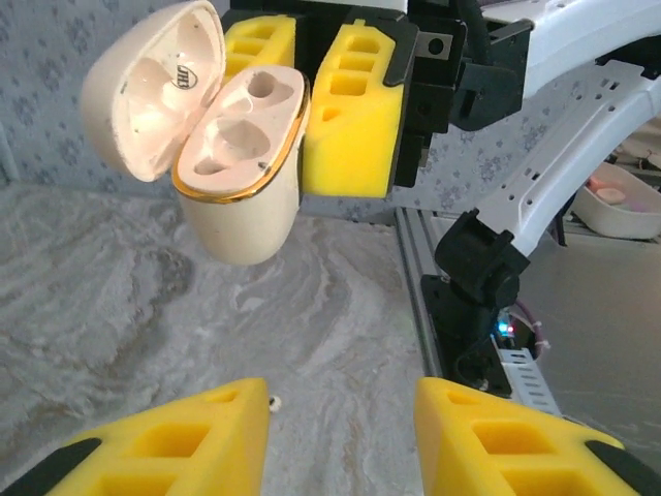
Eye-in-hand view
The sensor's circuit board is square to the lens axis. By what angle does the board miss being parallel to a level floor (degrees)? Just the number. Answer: 56
